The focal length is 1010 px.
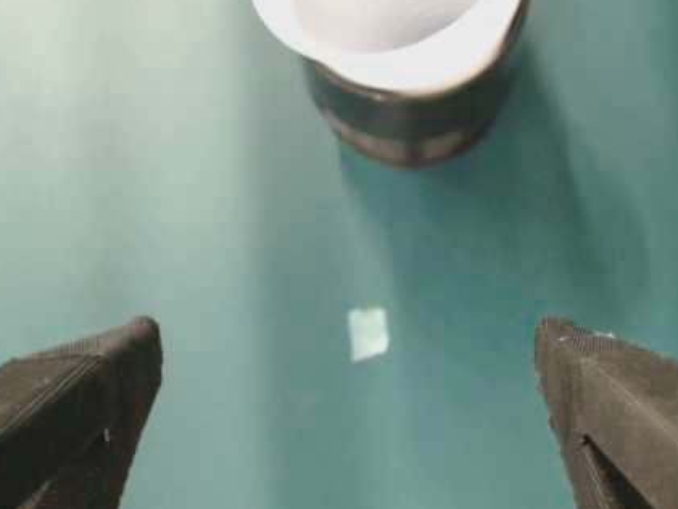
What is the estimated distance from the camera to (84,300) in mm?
358

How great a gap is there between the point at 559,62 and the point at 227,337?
0.507 ft

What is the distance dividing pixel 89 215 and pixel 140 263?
0.027m

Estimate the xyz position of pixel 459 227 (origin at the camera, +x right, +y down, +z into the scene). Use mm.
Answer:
(42, -9, 352)

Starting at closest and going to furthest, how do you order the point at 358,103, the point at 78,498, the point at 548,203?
the point at 78,498 → the point at 358,103 → the point at 548,203

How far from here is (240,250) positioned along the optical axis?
0.357 meters

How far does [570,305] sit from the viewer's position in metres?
0.339

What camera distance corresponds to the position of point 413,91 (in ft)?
0.992

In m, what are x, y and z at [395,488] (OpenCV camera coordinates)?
(0.018, 0.077, 0.326)

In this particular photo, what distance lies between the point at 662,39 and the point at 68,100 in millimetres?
219

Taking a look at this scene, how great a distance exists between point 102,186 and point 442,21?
13.4 cm

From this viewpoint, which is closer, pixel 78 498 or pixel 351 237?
pixel 78 498

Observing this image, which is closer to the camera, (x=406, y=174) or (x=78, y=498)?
(x=78, y=498)

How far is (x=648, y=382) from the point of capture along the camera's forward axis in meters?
0.086

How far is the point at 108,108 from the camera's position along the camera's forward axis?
381 mm

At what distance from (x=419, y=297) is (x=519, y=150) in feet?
0.210

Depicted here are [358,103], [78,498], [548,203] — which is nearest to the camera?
[78,498]

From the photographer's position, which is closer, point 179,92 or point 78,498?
point 78,498

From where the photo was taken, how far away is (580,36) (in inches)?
14.58

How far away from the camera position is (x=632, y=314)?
1.101ft

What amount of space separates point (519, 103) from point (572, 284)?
0.070 meters

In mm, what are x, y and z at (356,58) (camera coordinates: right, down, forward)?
(5, -52, 276)

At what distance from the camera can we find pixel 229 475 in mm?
333
